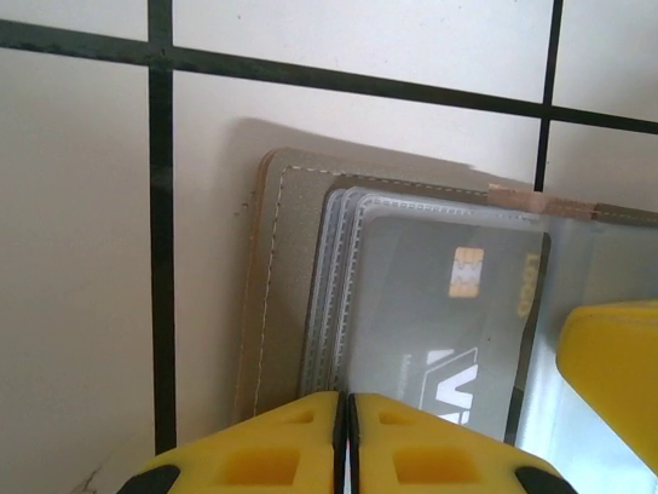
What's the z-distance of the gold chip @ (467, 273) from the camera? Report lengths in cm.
10.4 centimeters
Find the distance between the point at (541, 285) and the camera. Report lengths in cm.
11.7 centimeters
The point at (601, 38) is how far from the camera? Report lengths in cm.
13.3 centimeters
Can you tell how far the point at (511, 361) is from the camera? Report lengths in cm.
11.6 centimeters
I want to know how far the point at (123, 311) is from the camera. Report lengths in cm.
8.4 centimeters
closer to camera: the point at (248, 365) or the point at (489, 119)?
the point at (248, 365)
